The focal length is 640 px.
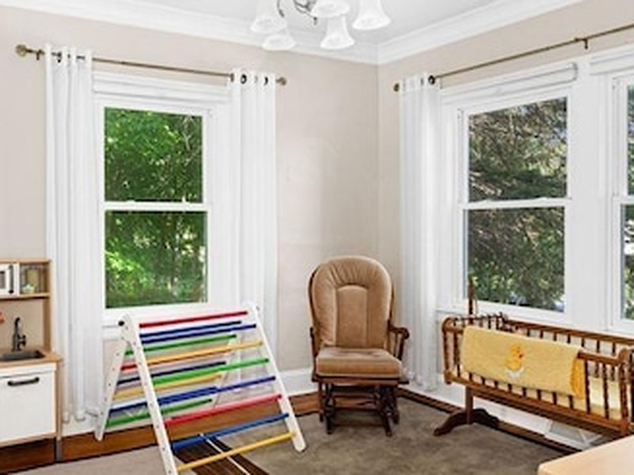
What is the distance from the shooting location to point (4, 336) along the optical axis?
11.1ft

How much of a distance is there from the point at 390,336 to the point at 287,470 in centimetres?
154

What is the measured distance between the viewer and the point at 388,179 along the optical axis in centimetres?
502

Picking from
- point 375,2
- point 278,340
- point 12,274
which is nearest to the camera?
point 375,2

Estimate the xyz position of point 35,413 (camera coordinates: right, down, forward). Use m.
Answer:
(-1.44, 0.91, 3.13)

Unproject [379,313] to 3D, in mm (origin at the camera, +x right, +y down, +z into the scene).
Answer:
(390, 493, 4332)

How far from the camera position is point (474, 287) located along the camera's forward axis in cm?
424

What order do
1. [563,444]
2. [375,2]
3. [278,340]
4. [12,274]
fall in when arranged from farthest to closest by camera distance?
1. [278,340]
2. [563,444]
3. [12,274]
4. [375,2]

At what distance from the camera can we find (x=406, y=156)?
4.69m

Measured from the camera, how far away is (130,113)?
3.95 meters

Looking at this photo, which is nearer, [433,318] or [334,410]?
[334,410]

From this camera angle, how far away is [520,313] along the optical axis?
4298mm

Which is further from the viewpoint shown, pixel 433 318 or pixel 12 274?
pixel 433 318

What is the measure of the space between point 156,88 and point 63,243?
1174 mm

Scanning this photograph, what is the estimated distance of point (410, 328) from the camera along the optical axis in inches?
186

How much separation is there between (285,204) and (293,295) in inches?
26.4

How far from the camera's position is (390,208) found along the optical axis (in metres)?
5.01

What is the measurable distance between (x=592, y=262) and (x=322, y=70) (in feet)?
7.24

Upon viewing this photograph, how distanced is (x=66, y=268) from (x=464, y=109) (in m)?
2.87

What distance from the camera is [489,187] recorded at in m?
4.50

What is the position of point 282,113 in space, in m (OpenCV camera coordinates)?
(-0.26, -0.89, 4.53)

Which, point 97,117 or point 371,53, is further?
point 371,53

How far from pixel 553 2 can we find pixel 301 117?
1727 millimetres
